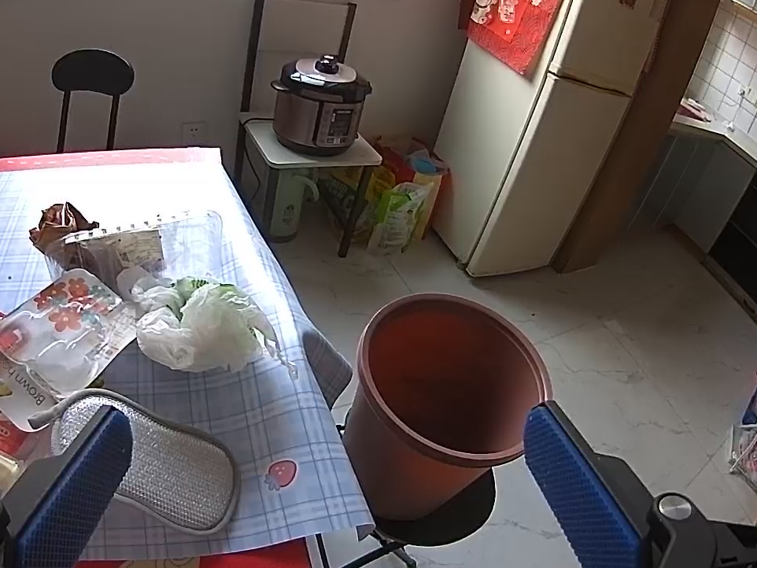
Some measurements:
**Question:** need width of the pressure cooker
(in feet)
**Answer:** 0.9 ft

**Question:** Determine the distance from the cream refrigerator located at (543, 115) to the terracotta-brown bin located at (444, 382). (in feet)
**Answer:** 3.5 ft

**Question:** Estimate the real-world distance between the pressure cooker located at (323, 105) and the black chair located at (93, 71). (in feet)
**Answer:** 2.1 ft

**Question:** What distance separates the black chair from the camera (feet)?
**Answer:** 3.5 ft

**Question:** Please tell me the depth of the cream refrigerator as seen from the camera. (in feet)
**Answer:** 4.6 ft

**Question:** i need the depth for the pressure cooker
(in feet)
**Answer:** 4.5 ft

